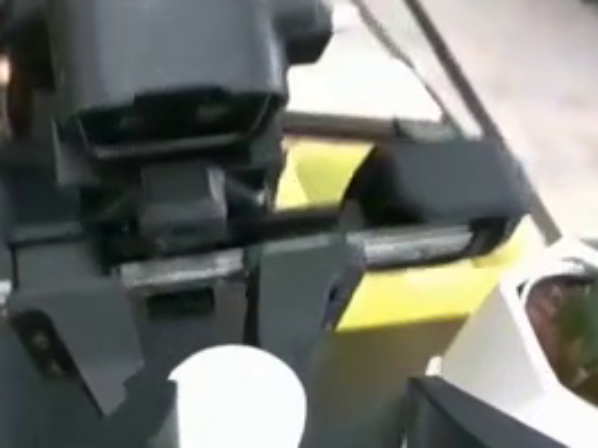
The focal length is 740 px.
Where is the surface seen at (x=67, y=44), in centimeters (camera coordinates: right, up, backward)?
(-4.3, 3.3, -13.8)

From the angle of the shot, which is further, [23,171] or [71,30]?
[23,171]

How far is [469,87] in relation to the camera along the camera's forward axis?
7.991ft

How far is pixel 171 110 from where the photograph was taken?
5.88 inches

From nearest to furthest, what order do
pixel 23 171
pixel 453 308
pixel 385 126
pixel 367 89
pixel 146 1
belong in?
pixel 146 1 < pixel 23 171 < pixel 453 308 < pixel 385 126 < pixel 367 89

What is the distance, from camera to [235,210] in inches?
7.48

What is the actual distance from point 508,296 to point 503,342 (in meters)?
0.024

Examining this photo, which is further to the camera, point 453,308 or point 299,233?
point 453,308

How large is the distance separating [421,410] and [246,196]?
0.328ft

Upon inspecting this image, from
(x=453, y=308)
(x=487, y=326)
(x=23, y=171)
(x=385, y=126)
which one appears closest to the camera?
(x=487, y=326)

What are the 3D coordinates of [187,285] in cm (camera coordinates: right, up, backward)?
(-3.0, -1.7, -20.0)

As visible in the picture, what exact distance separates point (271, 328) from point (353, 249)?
0.092 feet

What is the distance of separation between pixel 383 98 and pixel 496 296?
34.2 cm

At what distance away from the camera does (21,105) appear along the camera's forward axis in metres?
0.513

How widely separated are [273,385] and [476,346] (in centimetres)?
31.5

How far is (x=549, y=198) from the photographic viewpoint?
7.135 ft

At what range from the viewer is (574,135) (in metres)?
2.450

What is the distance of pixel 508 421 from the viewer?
9.0 centimetres

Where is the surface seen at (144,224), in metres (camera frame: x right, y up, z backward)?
(-0.037, 0.000, -0.175)

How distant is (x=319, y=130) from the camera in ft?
2.068

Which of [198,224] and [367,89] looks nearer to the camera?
[198,224]

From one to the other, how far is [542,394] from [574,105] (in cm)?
237.9

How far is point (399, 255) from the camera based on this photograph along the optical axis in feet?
0.693
